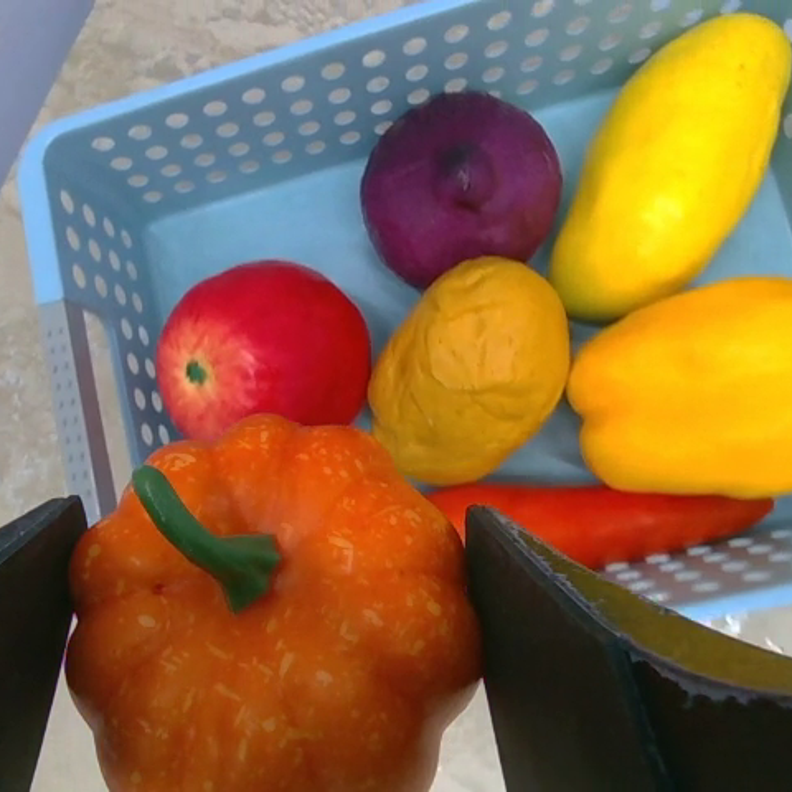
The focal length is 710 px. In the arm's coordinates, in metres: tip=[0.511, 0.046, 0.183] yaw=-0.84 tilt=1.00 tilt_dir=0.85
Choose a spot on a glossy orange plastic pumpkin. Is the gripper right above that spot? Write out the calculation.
Glossy orange plastic pumpkin: at (271, 662)
Going straight down, the gripper lands at: (275, 516)
Offset right in the image ≈ 0.010 m
Offset up in the image ≈ -0.021 m
Image right, in the arm's axes = (cos(yaw), sin(yaw)) = (cos(-0.84), sin(-0.84)) = (0.667, -0.745)
Image up, in the arm's axes = (-sin(yaw), cos(yaw)) = (0.745, 0.667)
Move = offset right × image right + offset up × image up = 0.010 × (0.667, -0.745) + (-0.021) × (0.745, 0.667) = (-0.009, -0.021) m
New position = tip + move = (0.511, 0.046) + (-0.009, -0.021) = (0.502, 0.025) m
Distance to move = √((-0.009)² + (-0.021)²) = 0.023 m
Lined up (within 0.02 m)? 0.023 ≥ 0.02, so no
